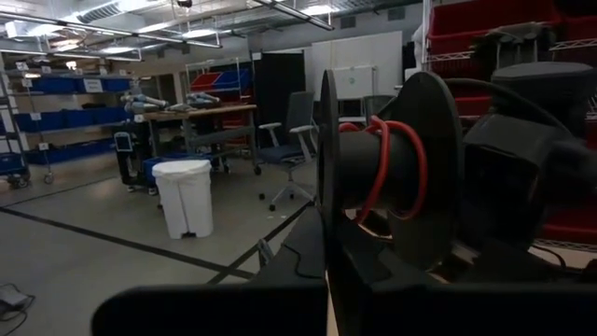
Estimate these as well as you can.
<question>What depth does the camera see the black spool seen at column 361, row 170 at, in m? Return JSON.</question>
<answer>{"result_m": 0.11}</answer>
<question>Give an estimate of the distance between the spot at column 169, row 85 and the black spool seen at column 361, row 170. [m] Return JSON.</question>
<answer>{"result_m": 6.21}</answer>
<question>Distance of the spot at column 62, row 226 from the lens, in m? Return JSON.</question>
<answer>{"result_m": 2.95}</answer>
